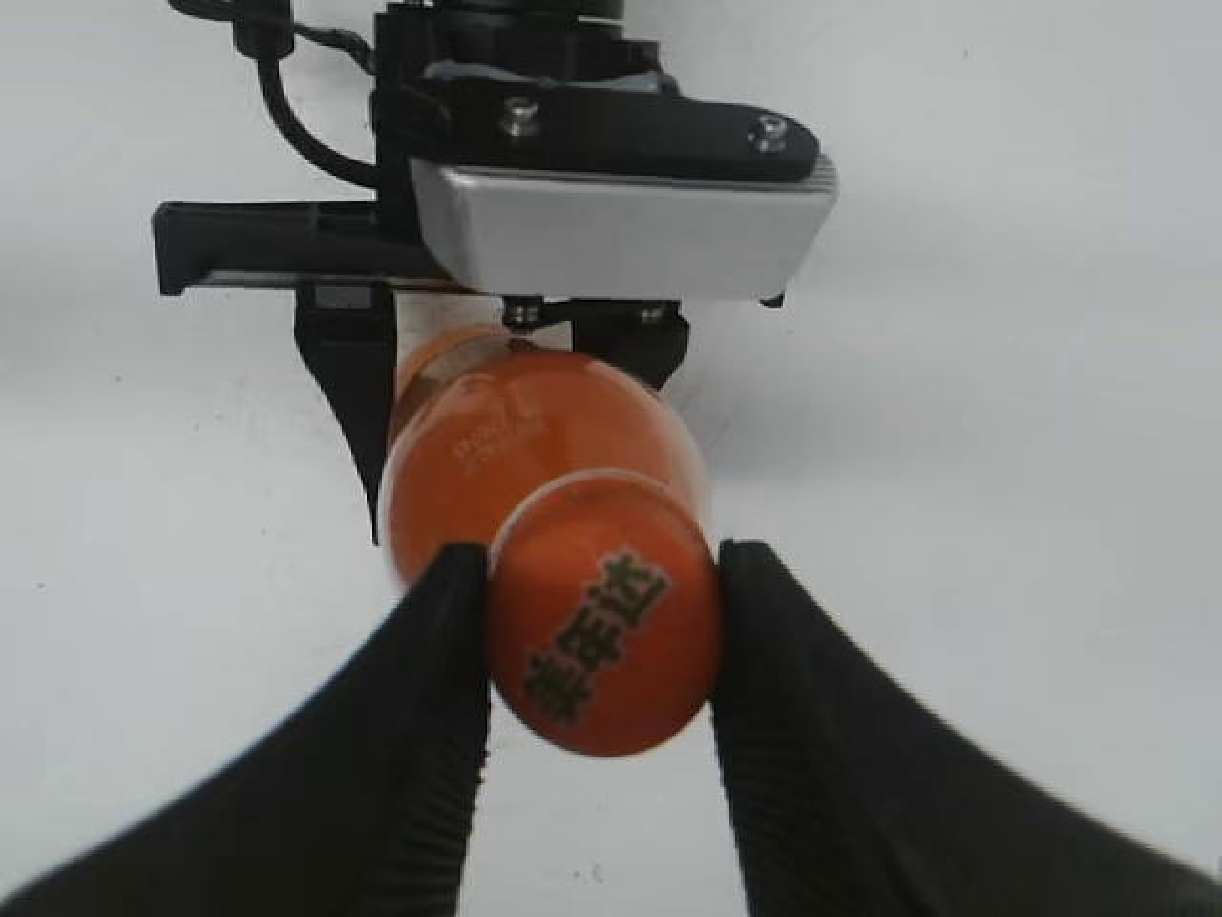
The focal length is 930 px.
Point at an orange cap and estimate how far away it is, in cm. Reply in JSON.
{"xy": [604, 610], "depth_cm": 10.4}
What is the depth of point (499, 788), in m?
0.36
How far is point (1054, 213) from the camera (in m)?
0.39
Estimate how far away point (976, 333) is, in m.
0.39
